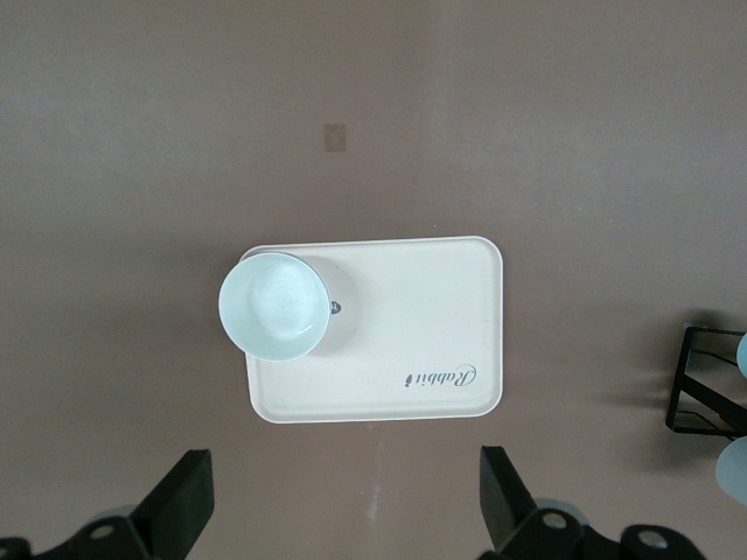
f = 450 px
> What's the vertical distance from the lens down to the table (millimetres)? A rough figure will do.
523mm.
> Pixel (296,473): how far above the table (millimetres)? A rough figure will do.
0mm.
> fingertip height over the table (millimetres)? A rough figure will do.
373mm.
